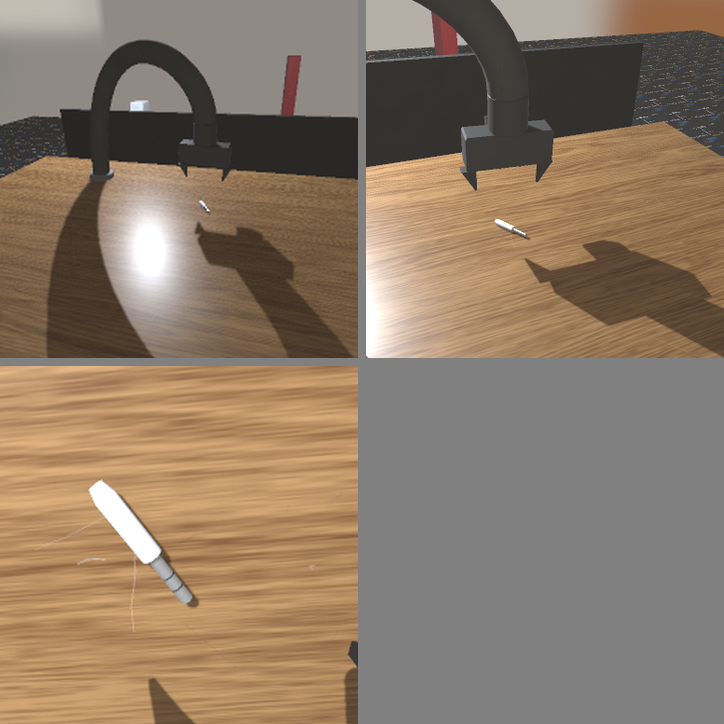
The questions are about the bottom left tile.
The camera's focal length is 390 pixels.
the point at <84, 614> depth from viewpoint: 197mm
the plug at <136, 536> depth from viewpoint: 173mm
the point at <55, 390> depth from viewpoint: 156mm
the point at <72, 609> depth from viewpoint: 195mm
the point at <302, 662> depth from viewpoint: 221mm
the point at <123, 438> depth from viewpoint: 167mm
